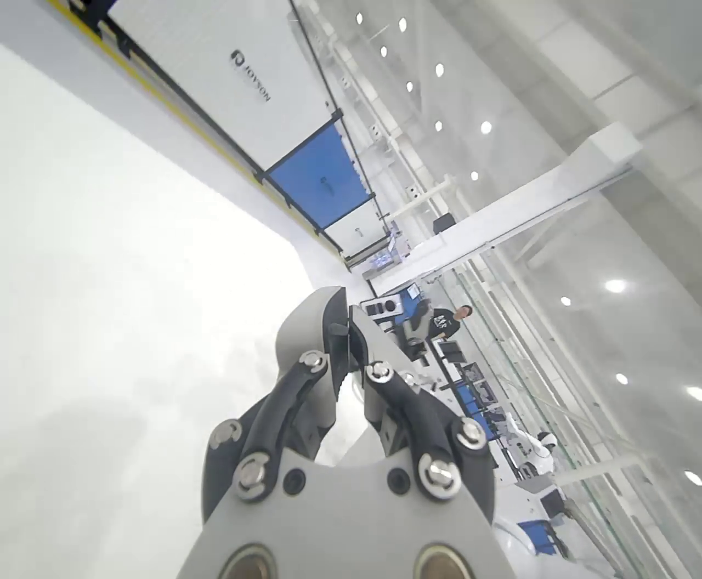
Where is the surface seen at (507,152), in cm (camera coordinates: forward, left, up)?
(318.9, -218.1, 180.4)

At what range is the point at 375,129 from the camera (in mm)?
4184

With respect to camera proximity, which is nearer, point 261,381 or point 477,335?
point 261,381

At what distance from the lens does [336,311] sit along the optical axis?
11.3 centimetres

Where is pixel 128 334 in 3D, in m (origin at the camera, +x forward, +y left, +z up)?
(0.227, 0.197, -0.040)

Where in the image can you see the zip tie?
(340, 331)

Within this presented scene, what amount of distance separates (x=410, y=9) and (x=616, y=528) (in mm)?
8061

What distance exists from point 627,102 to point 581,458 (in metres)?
4.85

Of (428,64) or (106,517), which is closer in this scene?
(106,517)

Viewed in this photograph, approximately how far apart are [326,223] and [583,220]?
9.729ft

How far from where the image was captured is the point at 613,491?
349.3 cm

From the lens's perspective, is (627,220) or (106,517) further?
(627,220)

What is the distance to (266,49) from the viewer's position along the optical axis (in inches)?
49.17

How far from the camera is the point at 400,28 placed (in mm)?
3814

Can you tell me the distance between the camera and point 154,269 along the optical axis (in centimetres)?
28.1

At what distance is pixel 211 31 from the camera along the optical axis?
113.3 cm

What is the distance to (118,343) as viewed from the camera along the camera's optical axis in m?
0.22

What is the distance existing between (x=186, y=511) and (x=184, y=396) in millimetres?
95
